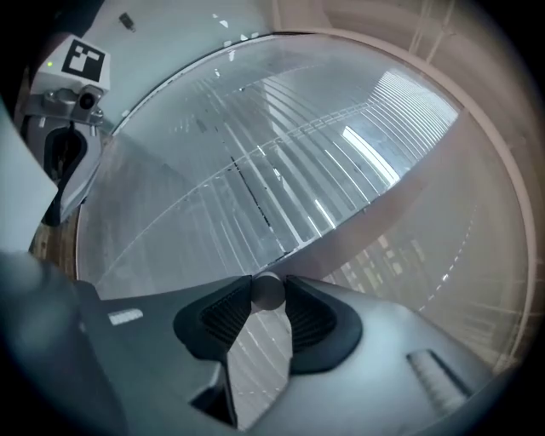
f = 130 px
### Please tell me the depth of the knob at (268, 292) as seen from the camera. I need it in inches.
3.8 inches

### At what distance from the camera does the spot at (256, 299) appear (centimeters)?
9.7 centimeters

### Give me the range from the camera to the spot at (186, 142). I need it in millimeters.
238 millimeters

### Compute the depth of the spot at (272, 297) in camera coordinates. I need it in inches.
3.8 inches

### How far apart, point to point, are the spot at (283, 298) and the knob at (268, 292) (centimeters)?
1.3 centimeters

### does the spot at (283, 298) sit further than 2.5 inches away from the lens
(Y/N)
Y

